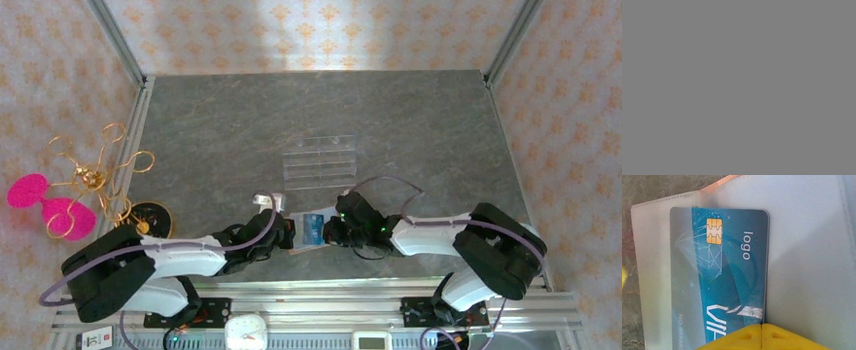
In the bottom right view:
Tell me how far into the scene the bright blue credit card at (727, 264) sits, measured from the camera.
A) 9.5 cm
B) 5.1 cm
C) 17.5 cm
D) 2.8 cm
A
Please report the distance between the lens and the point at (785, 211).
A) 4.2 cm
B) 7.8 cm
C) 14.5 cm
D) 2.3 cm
B
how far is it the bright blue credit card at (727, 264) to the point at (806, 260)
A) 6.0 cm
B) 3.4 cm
B
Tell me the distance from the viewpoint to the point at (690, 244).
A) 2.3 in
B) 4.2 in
B
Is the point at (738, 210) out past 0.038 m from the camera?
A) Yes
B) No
A
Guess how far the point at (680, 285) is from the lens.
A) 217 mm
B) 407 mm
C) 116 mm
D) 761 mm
C
